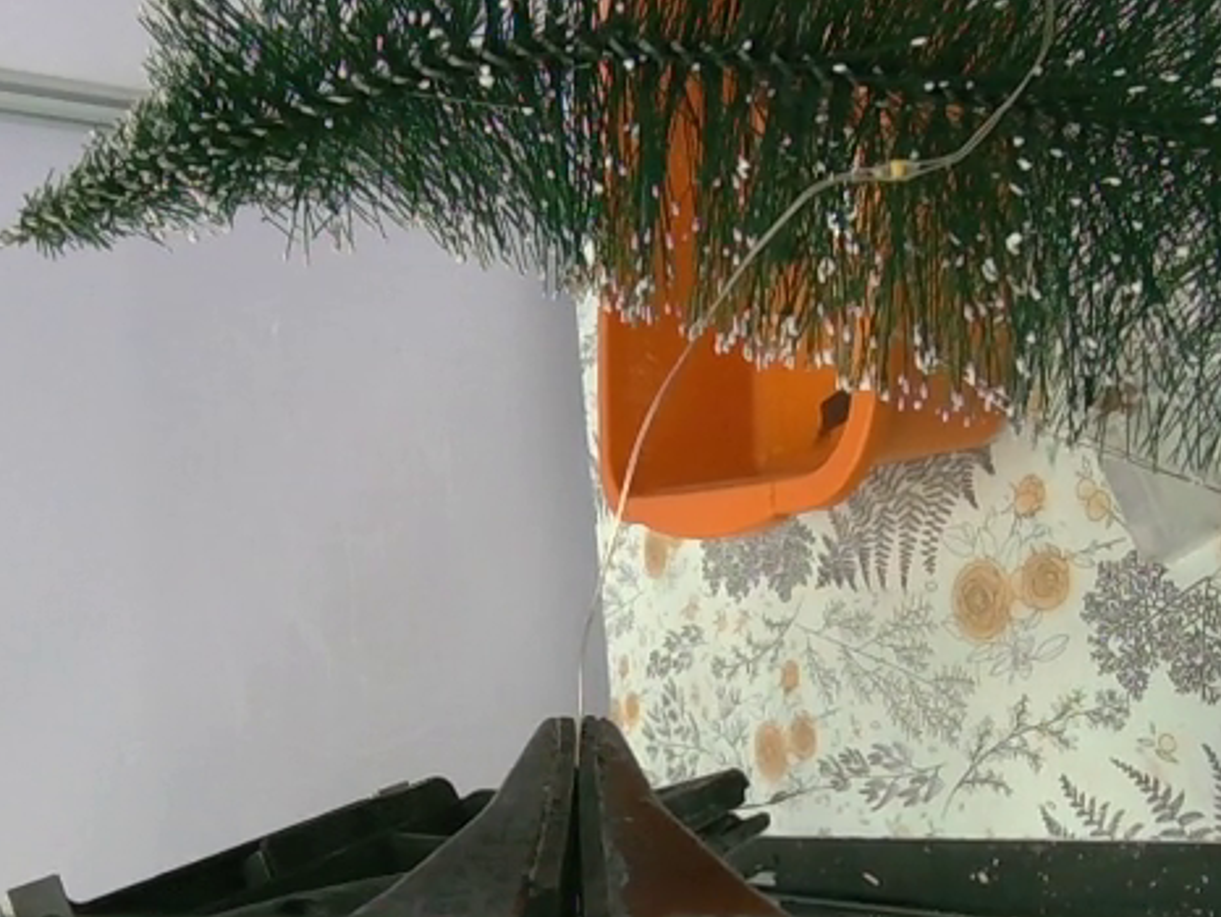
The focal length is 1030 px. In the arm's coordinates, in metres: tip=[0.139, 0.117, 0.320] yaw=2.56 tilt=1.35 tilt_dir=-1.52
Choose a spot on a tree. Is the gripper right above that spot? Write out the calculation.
Tree: pixel (920, 127)
Where the gripper would land: right of the image
Error right in the image: about 0.018 m (as if seen from straight overhead; perspective puts the point's pixel left of the landing spot)
Error up in the image: about 0.091 m
Image right, in the arm's axes = (cos(yaw), sin(yaw)) = (cos(2.56), sin(2.56)) = (-0.836, 0.549)
Image up, in the arm's axes = (-sin(yaw), cos(yaw)) = (-0.549, -0.836)
Move = error right * image right + error up * image up = 0.018 * (-0.836, 0.549) + 0.091 * (-0.549, -0.836) = (-0.065, -0.066) m
Goal = tip + move = (0.139, 0.117) + (-0.065, -0.066) = (0.074, 0.051) m
Distance to move = sqrt((-0.065)^2 + (-0.066)^2) = 0.093 m
Lined up (within 0.02 m)? 0.093 >= 0.02, so no
